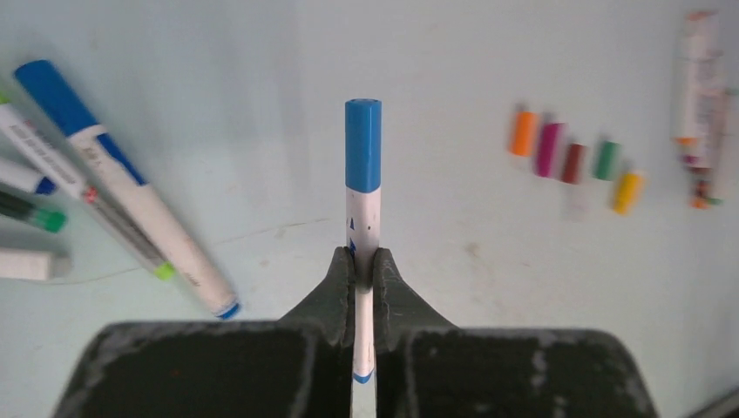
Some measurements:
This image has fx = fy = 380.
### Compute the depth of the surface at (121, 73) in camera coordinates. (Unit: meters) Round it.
Roughly 0.18m from the viewpoint.

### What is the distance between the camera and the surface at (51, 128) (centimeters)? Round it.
It's roughly 17cm from the lens.

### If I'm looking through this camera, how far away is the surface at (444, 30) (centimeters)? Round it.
Depth: 24cm.

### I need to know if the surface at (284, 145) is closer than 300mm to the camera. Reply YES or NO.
YES

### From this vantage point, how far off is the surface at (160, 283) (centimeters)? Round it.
Roughly 20cm.

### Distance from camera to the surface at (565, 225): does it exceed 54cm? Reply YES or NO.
NO

